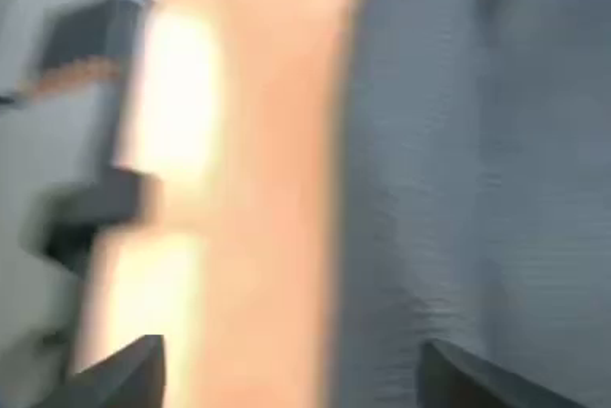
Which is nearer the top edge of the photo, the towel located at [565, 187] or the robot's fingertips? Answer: the towel located at [565, 187]
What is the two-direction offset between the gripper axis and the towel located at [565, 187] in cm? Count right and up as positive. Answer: [8.9, 2.3]
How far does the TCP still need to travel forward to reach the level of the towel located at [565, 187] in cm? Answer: 6.4
